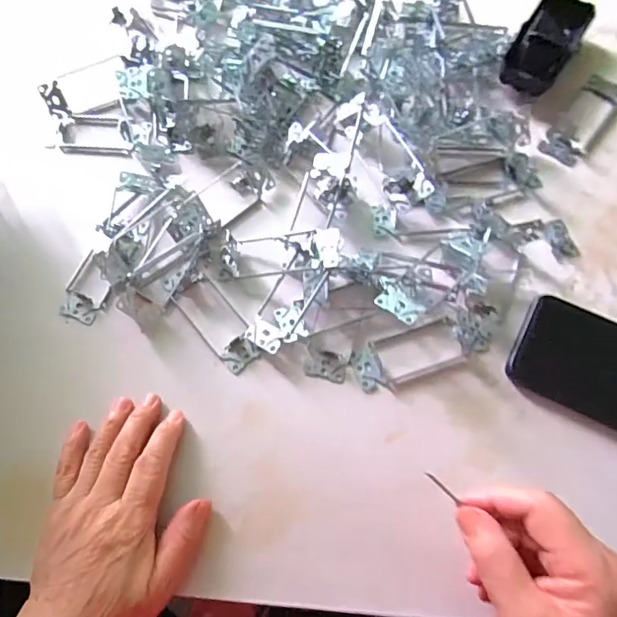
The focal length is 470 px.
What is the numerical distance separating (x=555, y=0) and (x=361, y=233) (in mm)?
293

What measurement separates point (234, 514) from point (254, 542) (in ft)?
0.079

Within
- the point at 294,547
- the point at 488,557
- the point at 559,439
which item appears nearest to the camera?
the point at 488,557

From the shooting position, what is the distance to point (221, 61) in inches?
17.90

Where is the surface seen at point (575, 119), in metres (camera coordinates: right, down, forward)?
(0.237, -0.166, 0.457)

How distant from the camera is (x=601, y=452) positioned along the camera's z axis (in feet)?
1.169

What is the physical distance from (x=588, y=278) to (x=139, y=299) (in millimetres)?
369

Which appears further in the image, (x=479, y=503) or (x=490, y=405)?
(x=490, y=405)

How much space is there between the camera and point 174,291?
0.397 metres

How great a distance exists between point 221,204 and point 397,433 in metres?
0.245

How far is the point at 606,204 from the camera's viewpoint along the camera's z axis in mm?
433

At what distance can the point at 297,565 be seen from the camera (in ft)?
1.040

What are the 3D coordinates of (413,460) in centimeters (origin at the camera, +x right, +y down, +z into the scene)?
(7.7, 11.4, 34.7)

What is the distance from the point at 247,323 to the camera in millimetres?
381

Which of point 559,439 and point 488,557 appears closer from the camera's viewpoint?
point 488,557

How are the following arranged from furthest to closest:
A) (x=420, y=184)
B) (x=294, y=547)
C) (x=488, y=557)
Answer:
(x=420, y=184), (x=294, y=547), (x=488, y=557)

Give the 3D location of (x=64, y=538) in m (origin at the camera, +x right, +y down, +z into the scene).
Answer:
(-0.164, 0.155, 0.290)

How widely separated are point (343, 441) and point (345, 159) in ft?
0.773

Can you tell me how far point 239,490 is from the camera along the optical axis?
1.093ft

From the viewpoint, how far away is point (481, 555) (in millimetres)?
277

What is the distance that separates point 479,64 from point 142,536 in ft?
1.636

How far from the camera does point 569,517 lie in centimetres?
27.0
